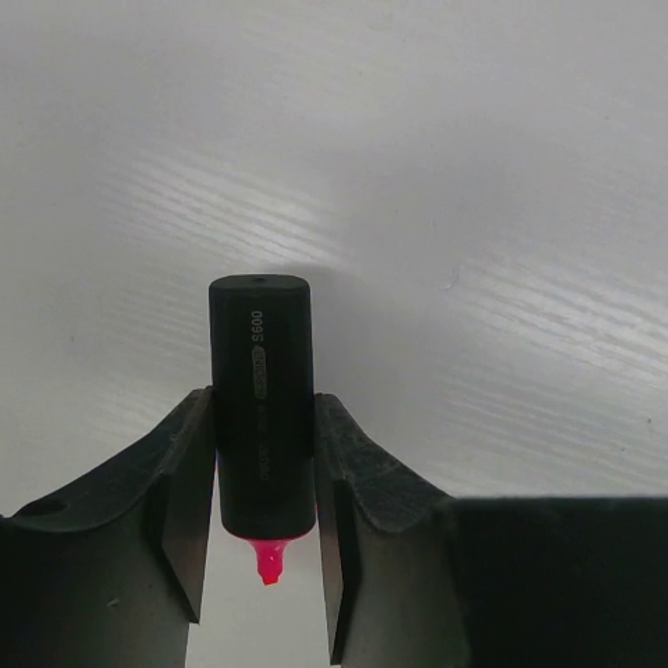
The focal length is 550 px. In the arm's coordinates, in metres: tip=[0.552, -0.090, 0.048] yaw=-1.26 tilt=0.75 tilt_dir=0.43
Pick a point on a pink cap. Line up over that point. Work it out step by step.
Pink cap: pixel (270, 550)
Spot straight below the gripper: (266, 401)
Gap right in the image ≈ 0.002 m
Gap up in the image ≈ -0.040 m
Image right, in the arm's axes = (cos(yaw), sin(yaw)) = (cos(-1.26), sin(-1.26)) = (0.306, -0.952)
Image up, in the arm's axes = (-sin(yaw), cos(yaw)) = (0.952, 0.306)
Move = gap right × image right + gap up × image up = 0.002 × (0.306, -0.952) + (-0.040) × (0.952, 0.306) = (-0.037, -0.014) m
New position = tip + move = (0.552, -0.090) + (-0.037, -0.014) = (0.515, -0.104) m
Distance to move = √((-0.037)² + (-0.014)²) = 0.040 m
Lined up to begin with (within 0.02 m)? 0.040 ≥ 0.02, so no
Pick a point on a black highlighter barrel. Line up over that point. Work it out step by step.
Black highlighter barrel: pixel (260, 313)
Spot straight below the gripper: (266, 401)
Gap right in the image ≈ 0.002 m
Gap up in the image ≈ 0.025 m
Image right, in the arm's axes = (cos(yaw), sin(yaw)) = (cos(-1.26), sin(-1.26)) = (0.306, -0.952)
Image up, in the arm's axes = (-sin(yaw), cos(yaw)) = (0.952, 0.306)
Move = gap right × image right + gap up × image up = 0.002 × (0.306, -0.952) + 0.025 × (0.952, 0.306) = (0.024, 0.006) m
New position = tip + move = (0.552, -0.090) + (0.024, 0.006) = (0.576, -0.084) m
Distance to move = √(0.024² + 0.006²) = 0.025 m
Lined up to begin with (within 0.02 m)? 0.025 ≥ 0.02, so no
